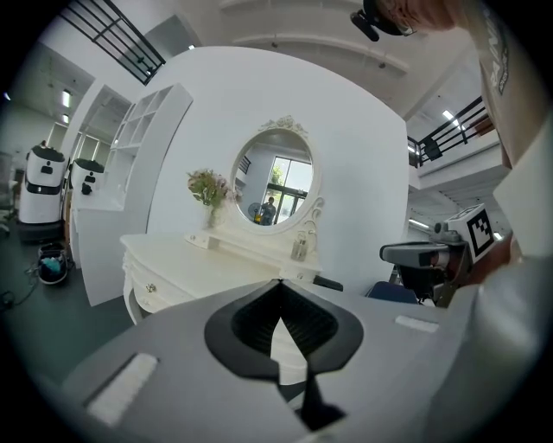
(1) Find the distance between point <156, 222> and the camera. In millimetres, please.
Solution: Looks like 833 millimetres.
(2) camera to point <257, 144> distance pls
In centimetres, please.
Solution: It's roughly 74.9 centimetres from the lens.
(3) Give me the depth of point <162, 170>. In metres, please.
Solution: That's 0.838 metres.
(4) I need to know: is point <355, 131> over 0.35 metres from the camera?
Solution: yes
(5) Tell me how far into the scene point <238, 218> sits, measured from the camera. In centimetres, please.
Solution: 70.7 centimetres.
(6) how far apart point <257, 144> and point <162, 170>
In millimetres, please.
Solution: It's about 833 millimetres.
